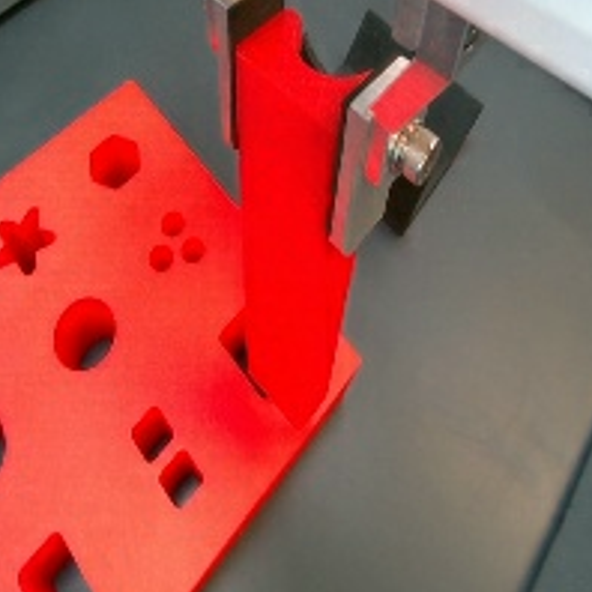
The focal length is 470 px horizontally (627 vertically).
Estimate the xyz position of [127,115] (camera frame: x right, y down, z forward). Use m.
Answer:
(-0.118, -0.095, 0.317)

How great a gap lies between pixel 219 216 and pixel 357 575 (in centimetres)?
18.4

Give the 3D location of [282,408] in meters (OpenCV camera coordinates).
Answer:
(-0.007, 0.040, 0.226)

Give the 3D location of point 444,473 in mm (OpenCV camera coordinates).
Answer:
(95, 86, 311)

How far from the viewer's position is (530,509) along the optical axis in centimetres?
31.0

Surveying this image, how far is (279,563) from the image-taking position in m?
0.28

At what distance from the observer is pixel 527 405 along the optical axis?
0.33 meters

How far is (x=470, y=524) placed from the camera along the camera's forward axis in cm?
30.2

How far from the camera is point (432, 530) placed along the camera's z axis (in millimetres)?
298

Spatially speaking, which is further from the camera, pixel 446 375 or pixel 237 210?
pixel 446 375

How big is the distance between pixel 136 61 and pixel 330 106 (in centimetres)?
34.8

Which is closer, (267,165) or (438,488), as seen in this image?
(267,165)

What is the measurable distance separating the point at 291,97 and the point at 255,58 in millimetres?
14

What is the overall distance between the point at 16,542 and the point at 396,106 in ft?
0.77

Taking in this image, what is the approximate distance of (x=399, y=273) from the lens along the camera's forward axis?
357 millimetres

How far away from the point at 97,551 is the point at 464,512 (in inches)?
8.56

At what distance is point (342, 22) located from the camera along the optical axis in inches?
17.46

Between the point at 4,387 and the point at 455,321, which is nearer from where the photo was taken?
the point at 4,387

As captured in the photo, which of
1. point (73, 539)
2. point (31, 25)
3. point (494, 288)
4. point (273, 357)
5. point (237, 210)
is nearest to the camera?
point (273, 357)

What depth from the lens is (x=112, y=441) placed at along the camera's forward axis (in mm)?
247

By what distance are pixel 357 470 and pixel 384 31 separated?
275 millimetres

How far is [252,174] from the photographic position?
0.457 ft

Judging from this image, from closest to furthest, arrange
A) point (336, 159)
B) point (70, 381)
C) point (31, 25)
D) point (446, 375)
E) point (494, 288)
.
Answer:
point (336, 159)
point (70, 381)
point (446, 375)
point (494, 288)
point (31, 25)
